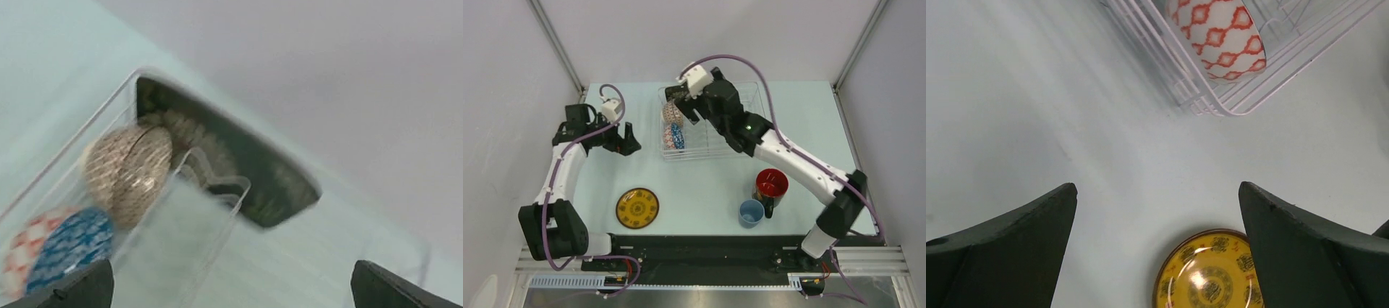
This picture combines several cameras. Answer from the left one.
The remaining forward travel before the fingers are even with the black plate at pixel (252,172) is 209mm.
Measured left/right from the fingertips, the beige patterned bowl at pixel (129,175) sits 104mm to the left.
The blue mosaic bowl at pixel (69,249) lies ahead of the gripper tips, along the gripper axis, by 126mm.
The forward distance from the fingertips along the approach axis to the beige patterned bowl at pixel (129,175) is 226mm.
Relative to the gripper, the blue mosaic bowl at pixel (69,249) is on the left.
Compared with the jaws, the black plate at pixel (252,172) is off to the right.
